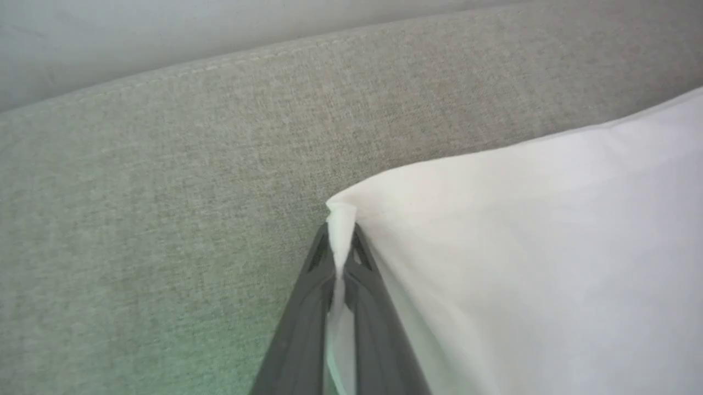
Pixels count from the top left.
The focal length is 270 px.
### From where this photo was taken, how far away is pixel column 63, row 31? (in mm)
169 mm

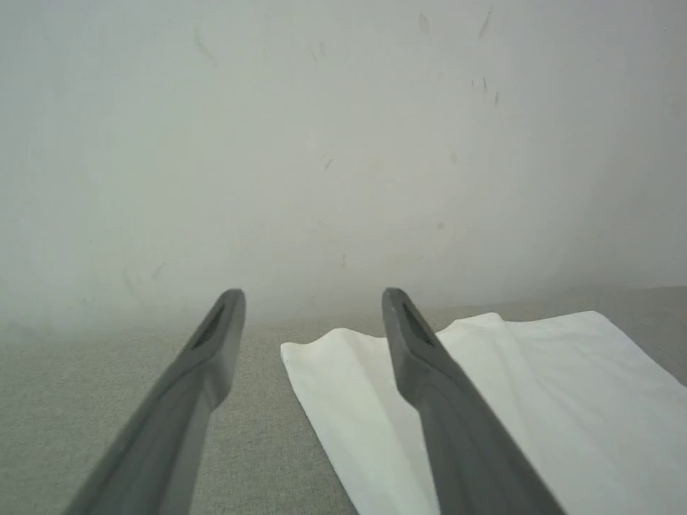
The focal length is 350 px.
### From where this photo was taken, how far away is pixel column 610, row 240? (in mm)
543 mm

